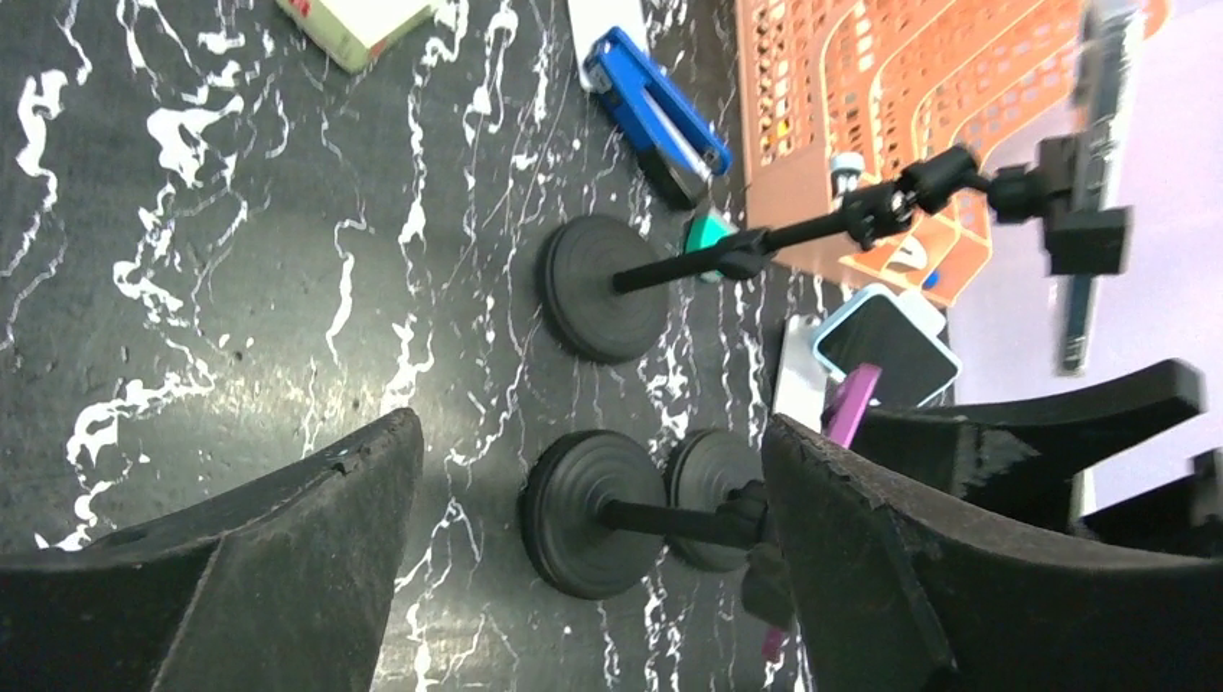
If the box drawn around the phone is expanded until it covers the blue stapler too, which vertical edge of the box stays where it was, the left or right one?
right
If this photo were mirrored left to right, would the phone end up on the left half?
yes
